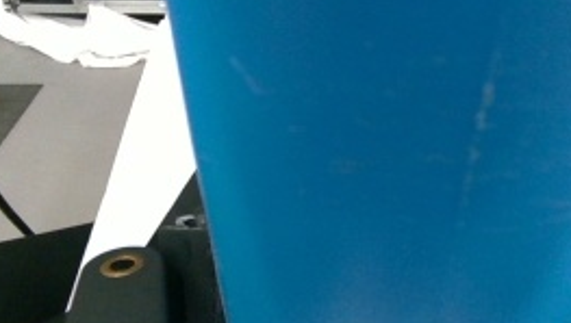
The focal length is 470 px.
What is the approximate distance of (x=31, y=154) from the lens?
1.401 meters

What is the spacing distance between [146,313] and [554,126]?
55mm

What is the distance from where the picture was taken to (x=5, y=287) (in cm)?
36.4

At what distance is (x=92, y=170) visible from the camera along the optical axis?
1.341 m

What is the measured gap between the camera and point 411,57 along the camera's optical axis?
40 millimetres

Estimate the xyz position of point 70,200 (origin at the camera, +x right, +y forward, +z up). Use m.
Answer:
(-0.554, 1.252, -0.101)

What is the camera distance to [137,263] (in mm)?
77

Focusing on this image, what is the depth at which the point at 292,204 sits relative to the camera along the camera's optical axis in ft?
0.167

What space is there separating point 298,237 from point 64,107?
67.02 inches

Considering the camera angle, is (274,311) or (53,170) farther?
(53,170)

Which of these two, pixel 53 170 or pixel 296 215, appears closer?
pixel 296 215

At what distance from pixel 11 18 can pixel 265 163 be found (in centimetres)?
230.4

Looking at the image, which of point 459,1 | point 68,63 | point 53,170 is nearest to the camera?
point 459,1

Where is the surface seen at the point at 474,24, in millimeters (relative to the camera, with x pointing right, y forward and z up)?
(15, 37, 11)

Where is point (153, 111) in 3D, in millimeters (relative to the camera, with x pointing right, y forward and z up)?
(-98, 357, 37)

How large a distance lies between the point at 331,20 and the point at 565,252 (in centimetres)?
3.9

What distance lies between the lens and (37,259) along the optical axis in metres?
0.385

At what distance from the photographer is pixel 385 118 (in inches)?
1.70

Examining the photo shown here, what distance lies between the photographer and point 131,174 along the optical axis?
11.94 inches

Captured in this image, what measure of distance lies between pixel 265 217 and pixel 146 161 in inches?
10.79

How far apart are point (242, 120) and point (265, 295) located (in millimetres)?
26

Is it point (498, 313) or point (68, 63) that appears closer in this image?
point (498, 313)

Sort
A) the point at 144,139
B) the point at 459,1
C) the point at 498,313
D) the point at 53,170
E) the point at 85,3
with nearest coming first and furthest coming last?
the point at 459,1, the point at 498,313, the point at 144,139, the point at 53,170, the point at 85,3
